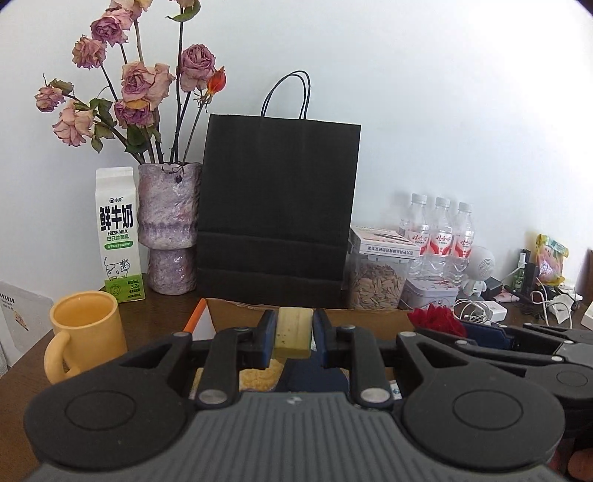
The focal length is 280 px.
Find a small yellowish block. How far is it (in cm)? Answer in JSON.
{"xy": [294, 332], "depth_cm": 13.1}
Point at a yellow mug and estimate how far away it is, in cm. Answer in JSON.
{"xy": [87, 334], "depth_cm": 22.7}
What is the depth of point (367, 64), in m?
0.478
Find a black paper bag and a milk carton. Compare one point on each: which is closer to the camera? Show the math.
Black paper bag: pixel (280, 200), depth ~ 44.2 cm
Milk carton: pixel (119, 234), depth ~ 39.1 cm
Depths: 39.1 < 44.2
Closer: milk carton
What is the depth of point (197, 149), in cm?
49.4
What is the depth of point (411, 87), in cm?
49.1
